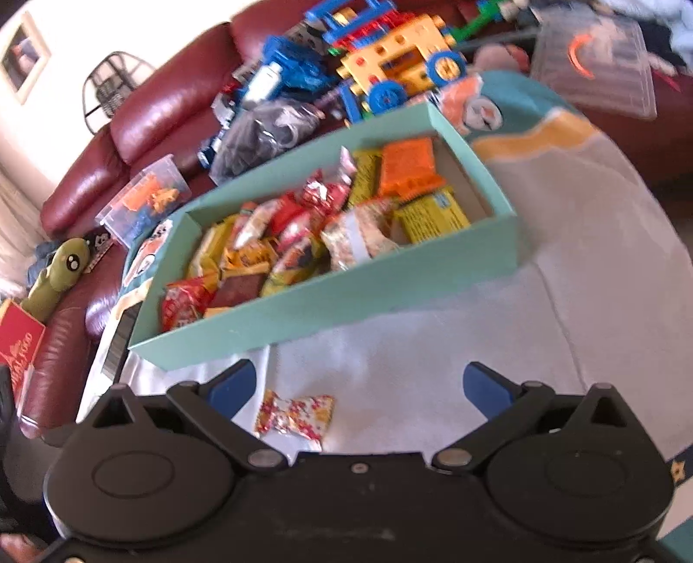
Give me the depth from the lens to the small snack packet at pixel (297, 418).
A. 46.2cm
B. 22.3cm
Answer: B
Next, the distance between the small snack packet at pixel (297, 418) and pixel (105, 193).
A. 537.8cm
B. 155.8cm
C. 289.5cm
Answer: B
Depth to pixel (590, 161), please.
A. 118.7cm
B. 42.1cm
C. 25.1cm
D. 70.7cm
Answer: C
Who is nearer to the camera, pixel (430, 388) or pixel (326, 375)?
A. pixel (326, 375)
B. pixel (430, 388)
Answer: B
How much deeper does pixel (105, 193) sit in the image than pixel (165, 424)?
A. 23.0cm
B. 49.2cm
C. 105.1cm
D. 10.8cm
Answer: C
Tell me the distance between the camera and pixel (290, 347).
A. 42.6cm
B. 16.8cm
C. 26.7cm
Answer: C
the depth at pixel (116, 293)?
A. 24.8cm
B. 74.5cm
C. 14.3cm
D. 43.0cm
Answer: B
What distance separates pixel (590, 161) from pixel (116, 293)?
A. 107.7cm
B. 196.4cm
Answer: A
